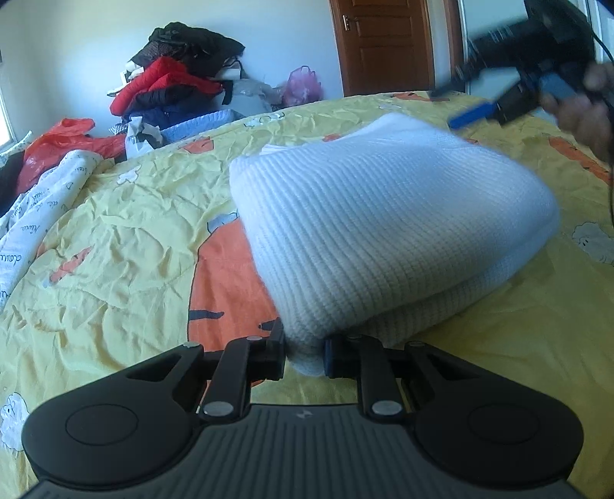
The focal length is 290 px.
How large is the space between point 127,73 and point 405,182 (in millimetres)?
2310

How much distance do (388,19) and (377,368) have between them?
2633 millimetres

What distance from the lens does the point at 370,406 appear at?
2.41 inches

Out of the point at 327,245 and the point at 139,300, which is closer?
the point at 327,245

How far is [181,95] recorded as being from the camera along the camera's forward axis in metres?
1.33

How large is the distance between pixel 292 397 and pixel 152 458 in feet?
0.37

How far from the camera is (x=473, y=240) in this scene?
12.9 cm

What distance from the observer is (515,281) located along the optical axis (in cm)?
16.9

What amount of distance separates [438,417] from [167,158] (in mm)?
565

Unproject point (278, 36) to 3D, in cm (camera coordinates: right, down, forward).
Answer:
(-19.2, -169.3, 175.0)

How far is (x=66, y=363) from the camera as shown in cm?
16.8

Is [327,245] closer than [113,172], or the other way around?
[327,245]

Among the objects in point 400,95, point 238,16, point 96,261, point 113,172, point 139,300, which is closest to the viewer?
point 139,300

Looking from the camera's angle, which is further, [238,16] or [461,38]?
[238,16]

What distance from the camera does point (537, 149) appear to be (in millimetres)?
331

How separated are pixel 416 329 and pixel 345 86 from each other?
7.914 feet

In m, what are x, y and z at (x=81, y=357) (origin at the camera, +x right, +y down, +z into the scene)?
(-0.181, 0.084, 0.173)

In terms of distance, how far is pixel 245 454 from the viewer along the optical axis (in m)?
0.05

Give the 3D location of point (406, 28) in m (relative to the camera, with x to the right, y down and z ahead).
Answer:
(0.879, -1.912, 1.742)

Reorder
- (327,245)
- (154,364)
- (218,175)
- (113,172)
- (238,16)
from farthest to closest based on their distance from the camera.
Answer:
1. (238,16)
2. (113,172)
3. (218,175)
4. (327,245)
5. (154,364)

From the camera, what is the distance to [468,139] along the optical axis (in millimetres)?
372

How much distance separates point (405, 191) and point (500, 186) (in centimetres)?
6.5

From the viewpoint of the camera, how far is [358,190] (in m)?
0.15
